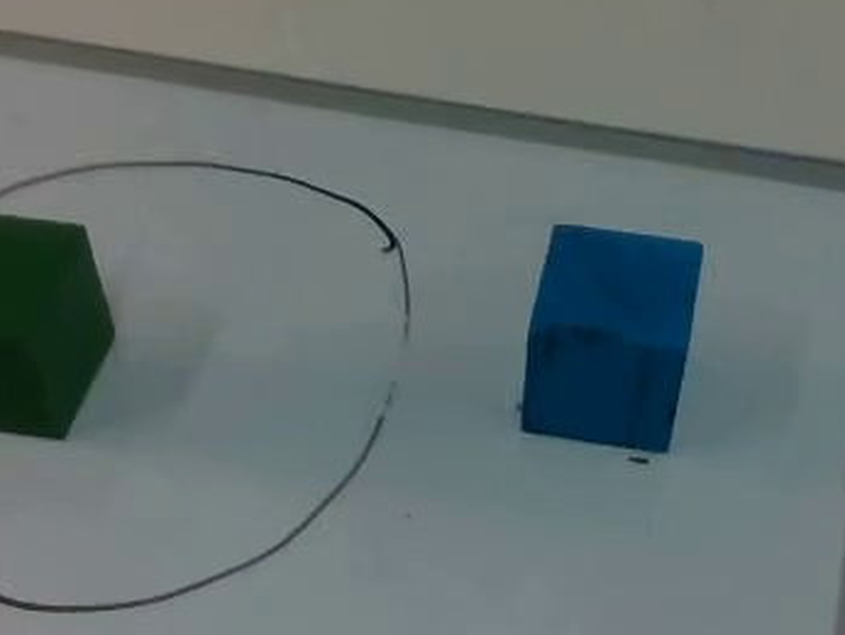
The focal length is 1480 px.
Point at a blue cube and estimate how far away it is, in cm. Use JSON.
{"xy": [619, 291], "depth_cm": 45.4}
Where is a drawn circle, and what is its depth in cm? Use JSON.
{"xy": [379, 233], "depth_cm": 54.5}
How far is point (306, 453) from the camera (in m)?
0.476
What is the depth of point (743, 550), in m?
0.456
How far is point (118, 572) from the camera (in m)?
0.445
